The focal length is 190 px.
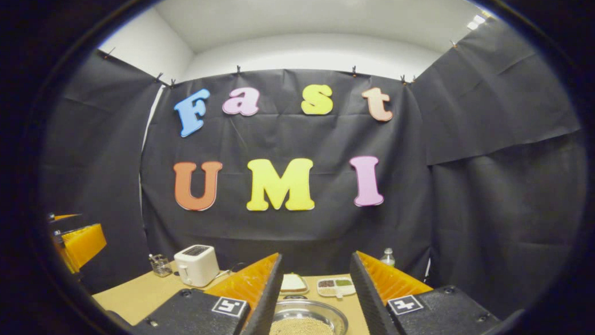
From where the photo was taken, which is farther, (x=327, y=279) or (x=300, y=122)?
(x=300, y=122)

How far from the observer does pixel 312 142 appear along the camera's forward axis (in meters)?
1.044

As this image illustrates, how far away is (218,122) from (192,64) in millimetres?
1446

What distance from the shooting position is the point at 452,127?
0.699 m

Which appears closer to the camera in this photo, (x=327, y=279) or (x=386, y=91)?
(x=327, y=279)

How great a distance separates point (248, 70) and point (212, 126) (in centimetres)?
61.6

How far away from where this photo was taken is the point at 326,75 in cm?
115.5

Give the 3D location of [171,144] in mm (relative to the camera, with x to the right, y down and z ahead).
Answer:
(-798, -185, 945)

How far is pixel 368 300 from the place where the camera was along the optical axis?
68 millimetres

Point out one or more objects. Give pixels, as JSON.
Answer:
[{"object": "steel pot", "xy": [304, 330]}]

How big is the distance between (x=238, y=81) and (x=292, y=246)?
126.4cm

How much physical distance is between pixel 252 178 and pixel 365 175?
626 mm

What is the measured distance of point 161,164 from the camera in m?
0.902

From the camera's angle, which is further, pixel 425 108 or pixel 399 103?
pixel 399 103

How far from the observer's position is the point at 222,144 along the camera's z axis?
100.2 cm

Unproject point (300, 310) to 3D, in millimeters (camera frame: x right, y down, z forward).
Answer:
(-3, 485, 394)

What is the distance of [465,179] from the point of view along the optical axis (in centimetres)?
61.1

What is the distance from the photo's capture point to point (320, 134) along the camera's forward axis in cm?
105.4
